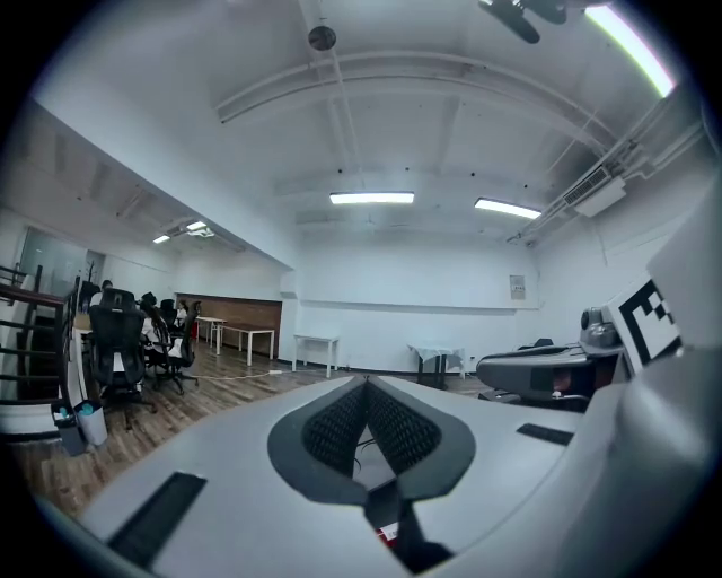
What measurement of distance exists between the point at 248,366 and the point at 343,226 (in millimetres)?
3891

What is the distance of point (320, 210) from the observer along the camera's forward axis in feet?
12.155

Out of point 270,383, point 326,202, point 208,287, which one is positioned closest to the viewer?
point 270,383

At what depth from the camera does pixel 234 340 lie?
14.031ft

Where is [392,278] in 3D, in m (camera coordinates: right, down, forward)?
(0.661, -0.262, 3.852)

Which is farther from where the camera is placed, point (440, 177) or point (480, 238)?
point (480, 238)

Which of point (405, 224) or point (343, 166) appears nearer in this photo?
point (343, 166)

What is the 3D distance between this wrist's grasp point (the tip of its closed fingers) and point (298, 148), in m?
3.303

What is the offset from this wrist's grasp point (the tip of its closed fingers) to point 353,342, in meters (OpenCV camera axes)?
(-0.227, 1.171, 3.723)

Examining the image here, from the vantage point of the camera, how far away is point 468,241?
12.291 feet

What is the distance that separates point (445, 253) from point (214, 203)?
14.629 ft

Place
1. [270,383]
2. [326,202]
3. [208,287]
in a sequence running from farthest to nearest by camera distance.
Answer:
[208,287]
[326,202]
[270,383]

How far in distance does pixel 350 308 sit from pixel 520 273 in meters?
4.456

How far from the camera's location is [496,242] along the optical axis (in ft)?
11.986

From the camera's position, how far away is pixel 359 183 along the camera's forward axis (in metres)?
2.898

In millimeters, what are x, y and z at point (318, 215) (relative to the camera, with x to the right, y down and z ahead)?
(-1058, -1782, 3801)

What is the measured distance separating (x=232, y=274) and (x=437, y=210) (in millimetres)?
5958

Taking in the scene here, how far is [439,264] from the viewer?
376.1 centimetres

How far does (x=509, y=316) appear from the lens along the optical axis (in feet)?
11.113

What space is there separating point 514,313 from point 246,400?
223.25 inches

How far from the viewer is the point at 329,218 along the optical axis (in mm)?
3762

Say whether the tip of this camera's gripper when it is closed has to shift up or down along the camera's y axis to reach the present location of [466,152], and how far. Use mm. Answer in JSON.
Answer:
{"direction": "up", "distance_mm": 2190}

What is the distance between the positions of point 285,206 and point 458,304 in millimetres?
4492

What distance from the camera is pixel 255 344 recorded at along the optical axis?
4.155 m

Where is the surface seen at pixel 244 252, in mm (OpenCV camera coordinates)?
(-3676, -1160, 4593)

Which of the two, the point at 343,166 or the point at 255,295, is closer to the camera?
the point at 343,166

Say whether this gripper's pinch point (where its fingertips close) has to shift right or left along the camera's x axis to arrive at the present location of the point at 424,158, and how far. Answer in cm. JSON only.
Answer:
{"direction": "right", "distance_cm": 98.8}
